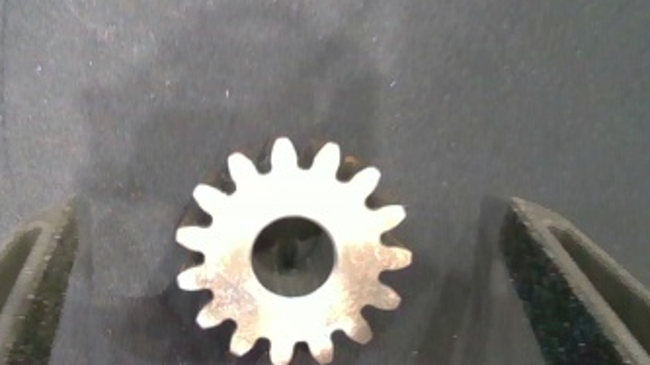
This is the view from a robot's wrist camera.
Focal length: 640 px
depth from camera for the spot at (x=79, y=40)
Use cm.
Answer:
It's about 12.7 centimetres away.
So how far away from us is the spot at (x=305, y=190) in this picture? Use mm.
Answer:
Maybe 114 millimetres.
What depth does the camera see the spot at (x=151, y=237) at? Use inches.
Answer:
5.2 inches from the camera.
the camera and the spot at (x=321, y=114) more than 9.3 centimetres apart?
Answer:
yes
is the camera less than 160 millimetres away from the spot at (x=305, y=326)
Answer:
yes
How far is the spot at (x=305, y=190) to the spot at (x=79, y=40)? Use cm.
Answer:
Looks like 5.7 centimetres.
